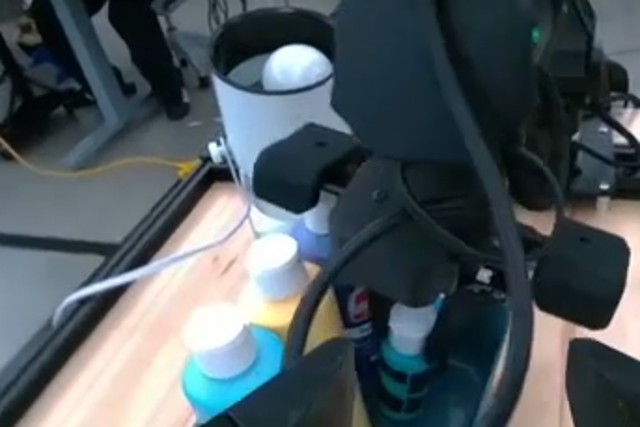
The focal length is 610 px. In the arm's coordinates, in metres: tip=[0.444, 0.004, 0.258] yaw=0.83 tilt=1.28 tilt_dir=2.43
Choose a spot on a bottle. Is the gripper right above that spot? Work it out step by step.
Bottle: pixel (237, 351)
Going straight down, the gripper lands: below the image
Error right in the image ≈ -0.096 m
Error up in the image ≈ 0.114 m
Image right, in the arm's axes = (cos(yaw), sin(yaw)) = (cos(0.83), sin(0.83)) = (0.675, 0.738)
Image up, in the arm's axes = (-sin(yaw), cos(yaw)) = (-0.738, 0.675)
Move = error right * image right + error up * image up = -0.096 * (0.675, 0.738) + 0.114 * (-0.738, 0.675) = (-0.149, 0.006) m
Goal = tip + move = (0.444, 0.004) + (-0.149, 0.006) = (0.295, 0.010) m
Length of the move = sqrt((-0.149)^2 + 0.006^2) = 0.149 m
Lined up (within 0.02 m)? 0.149 >= 0.02, so no
